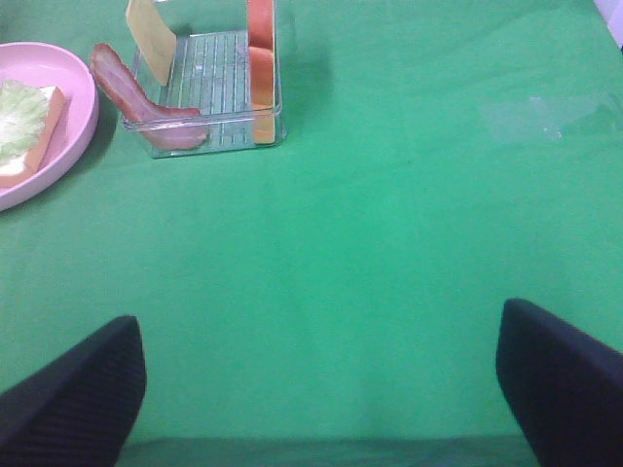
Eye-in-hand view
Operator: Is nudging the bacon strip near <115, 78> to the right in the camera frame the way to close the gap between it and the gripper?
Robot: yes
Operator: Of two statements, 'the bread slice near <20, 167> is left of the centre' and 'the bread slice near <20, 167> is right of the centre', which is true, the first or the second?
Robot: the first
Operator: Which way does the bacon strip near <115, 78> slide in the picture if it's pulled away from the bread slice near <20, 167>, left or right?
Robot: right
